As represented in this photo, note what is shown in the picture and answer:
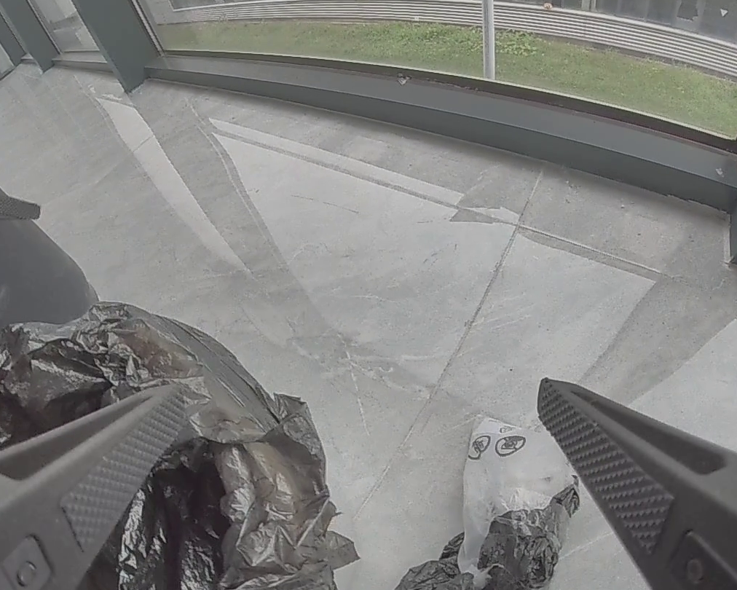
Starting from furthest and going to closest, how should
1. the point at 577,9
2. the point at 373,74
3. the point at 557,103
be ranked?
the point at 373,74 → the point at 557,103 → the point at 577,9

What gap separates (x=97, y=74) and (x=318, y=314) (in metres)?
1.389

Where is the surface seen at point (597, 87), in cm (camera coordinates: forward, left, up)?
(38.7, -30.0, 24.7)

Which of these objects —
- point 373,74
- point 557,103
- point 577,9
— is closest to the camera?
point 577,9

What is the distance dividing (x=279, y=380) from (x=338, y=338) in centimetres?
7.3

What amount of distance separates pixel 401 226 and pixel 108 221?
1.679 ft

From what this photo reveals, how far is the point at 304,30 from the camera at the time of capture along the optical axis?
554 mm

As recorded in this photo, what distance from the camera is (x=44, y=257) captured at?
36.7 centimetres

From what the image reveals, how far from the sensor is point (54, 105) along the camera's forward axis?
3.254 ft

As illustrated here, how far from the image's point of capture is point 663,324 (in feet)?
1.026

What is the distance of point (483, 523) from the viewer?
255 millimetres

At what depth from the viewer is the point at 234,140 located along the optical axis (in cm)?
60.6

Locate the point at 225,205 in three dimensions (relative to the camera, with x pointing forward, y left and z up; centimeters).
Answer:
(52.4, 21.3, 12.7)

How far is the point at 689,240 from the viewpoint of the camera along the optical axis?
0.337 m

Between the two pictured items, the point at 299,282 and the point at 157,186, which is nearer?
the point at 299,282

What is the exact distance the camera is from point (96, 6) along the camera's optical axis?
631 mm

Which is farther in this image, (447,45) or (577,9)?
(447,45)

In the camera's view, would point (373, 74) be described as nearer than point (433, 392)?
No

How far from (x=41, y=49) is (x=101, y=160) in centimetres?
148.0

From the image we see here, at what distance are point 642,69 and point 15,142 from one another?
67.26 inches

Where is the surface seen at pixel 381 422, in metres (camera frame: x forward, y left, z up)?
(0.344, -0.012, -0.116)

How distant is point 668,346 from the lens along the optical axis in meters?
0.303

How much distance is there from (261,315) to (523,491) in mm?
308
